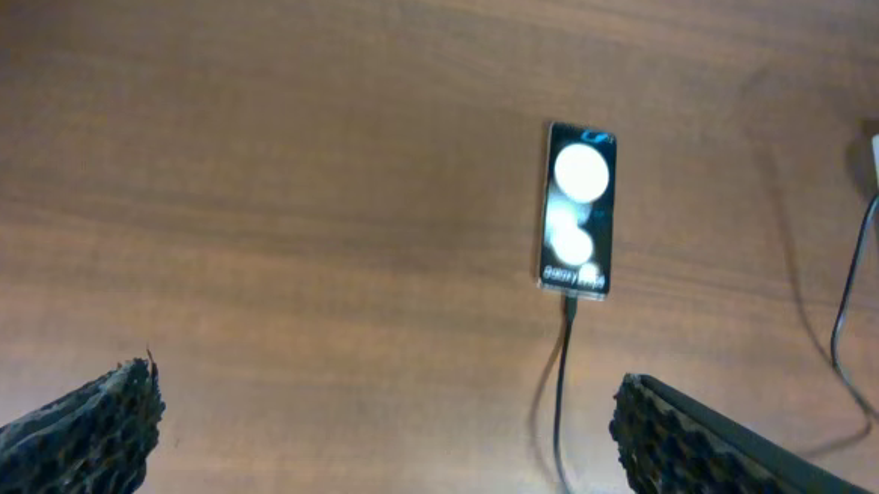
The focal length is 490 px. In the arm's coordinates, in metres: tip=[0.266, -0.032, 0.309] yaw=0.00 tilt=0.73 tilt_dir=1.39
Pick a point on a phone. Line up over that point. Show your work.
Phone: pixel (578, 213)
Spot straight below the gripper: (333, 365)
Error right in the picture ≈ 0.226 m
Error up in the picture ≈ 0.141 m
Picture right, in the arm's axes = (cos(yaw), sin(yaw)) = (cos(0.00), sin(0.00)) = (1.000, 0.000)
Picture up, in the arm's axes = (-sin(yaw), cos(yaw)) = (0.000, 1.000)
Move = error right * picture right + error up * picture up = 0.226 * (1.000, 0.000) + 0.141 * (0.000, 1.000) = (0.226, 0.141) m
Target = tip + move = (0.266, -0.032) + (0.226, 0.141) = (0.492, 0.109) m
Length of the move = sqrt(0.226^2 + 0.141^2) = 0.266 m
Already lined up (within 0.02 m)? 0.266 >= 0.02, so no
